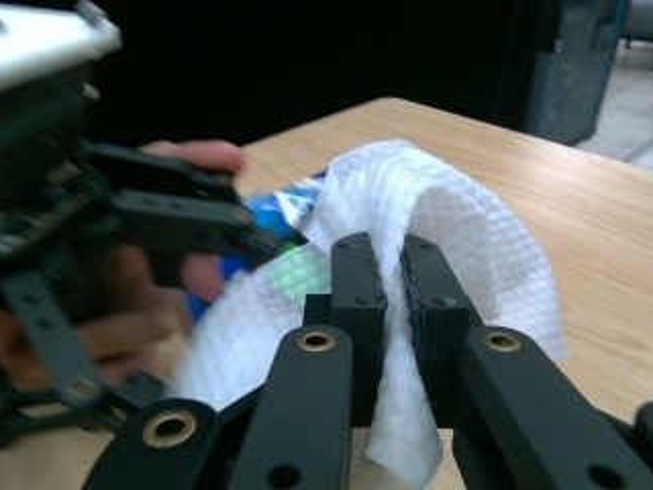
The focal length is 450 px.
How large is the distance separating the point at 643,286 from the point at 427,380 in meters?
0.310

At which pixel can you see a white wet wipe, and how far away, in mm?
(445, 219), 108 mm

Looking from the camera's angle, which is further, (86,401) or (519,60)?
(519,60)

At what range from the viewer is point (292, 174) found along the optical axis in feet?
1.636

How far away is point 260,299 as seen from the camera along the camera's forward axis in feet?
0.376

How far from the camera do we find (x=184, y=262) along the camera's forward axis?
0.579 ft

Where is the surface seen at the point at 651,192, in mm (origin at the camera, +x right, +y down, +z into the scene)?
(308, -49, 403)

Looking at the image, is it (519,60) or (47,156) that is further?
(519,60)

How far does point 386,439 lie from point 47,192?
134mm

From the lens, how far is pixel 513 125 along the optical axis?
143.6 cm

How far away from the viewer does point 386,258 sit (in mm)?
94

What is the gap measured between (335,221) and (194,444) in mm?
75

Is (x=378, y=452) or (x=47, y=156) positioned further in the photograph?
(x=47, y=156)

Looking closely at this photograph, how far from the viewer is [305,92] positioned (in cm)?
130.4

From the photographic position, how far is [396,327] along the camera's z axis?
85 millimetres

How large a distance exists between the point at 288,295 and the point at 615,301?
279 millimetres

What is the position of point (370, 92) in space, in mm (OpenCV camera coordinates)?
(149, -513, 1490)

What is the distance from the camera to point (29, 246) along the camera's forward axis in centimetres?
13.9
